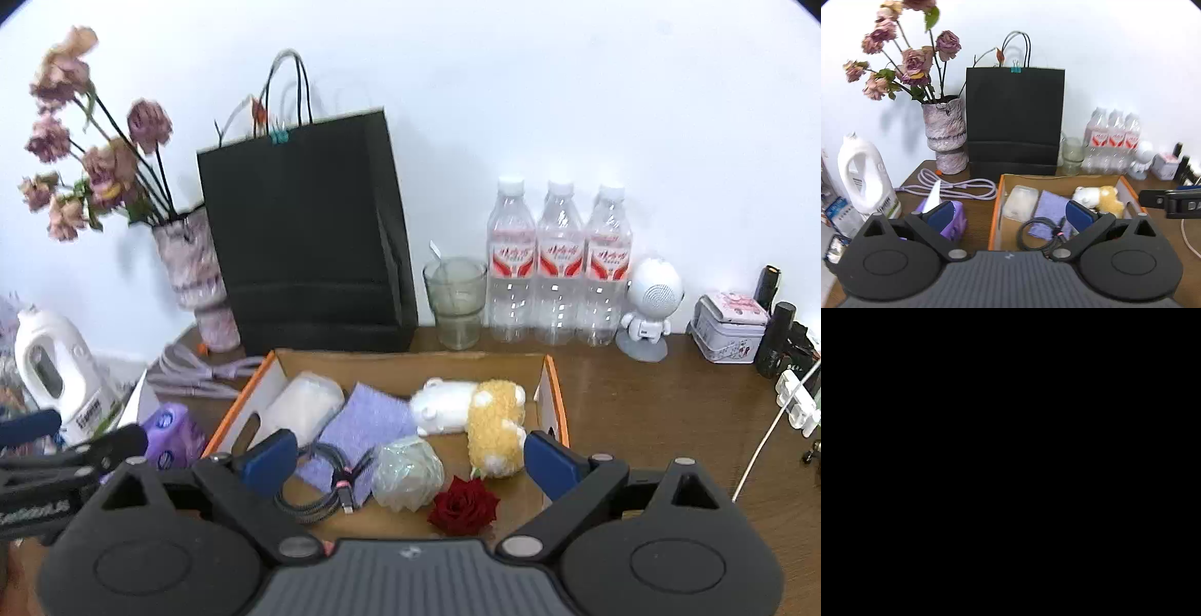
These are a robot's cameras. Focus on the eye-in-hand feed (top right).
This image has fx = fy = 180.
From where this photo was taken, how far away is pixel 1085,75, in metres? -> 0.462
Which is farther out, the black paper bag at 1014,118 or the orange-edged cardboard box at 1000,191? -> black paper bag
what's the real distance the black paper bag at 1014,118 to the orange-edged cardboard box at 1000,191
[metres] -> 0.188
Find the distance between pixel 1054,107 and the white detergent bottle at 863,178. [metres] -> 0.486
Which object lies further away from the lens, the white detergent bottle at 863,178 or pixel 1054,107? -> pixel 1054,107
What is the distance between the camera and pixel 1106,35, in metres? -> 0.385
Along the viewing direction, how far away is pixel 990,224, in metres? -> 0.385
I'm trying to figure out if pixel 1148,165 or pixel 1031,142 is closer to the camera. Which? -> pixel 1031,142
